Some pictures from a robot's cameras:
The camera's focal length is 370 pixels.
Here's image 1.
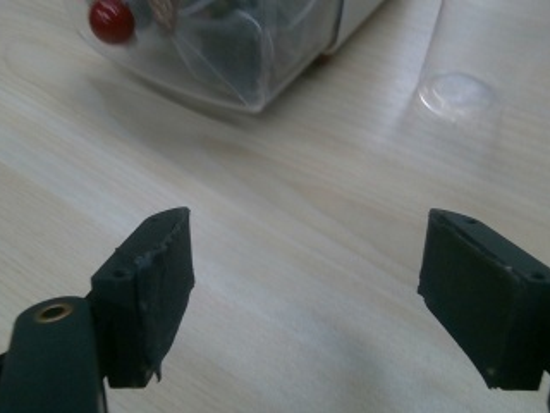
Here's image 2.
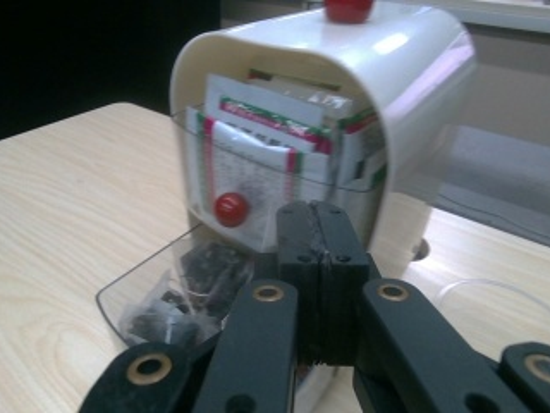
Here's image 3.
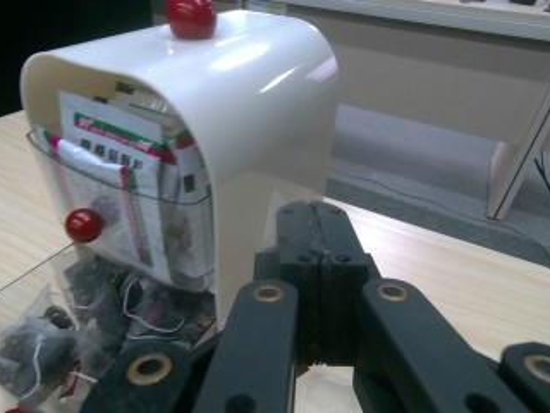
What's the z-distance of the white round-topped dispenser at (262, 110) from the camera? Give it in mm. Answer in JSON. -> {"answer_mm": 181}
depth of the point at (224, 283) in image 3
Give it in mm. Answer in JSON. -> {"answer_mm": 198}
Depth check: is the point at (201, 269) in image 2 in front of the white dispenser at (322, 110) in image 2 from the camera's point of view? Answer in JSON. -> {"answer": false}
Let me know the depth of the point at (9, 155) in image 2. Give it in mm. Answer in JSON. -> {"answer_mm": 486}
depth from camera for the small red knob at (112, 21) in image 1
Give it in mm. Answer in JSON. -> {"answer_mm": 143}
